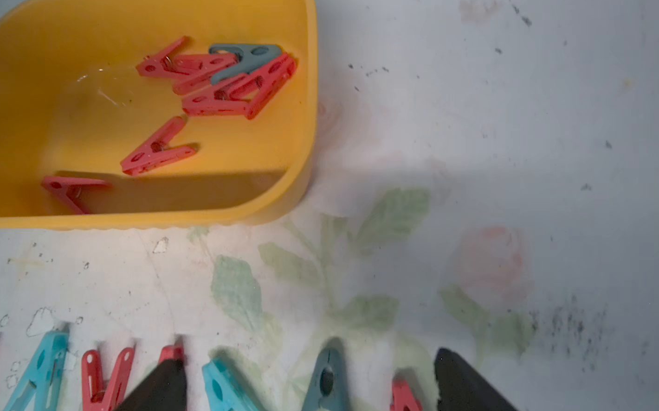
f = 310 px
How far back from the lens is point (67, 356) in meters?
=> It's 0.205 m away.
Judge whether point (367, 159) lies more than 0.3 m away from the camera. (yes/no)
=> no
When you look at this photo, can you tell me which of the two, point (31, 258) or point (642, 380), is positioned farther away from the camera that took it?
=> Point (31, 258) is the more distant one.
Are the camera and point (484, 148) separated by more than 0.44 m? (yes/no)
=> no
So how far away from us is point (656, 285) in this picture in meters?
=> 0.196 m or so.
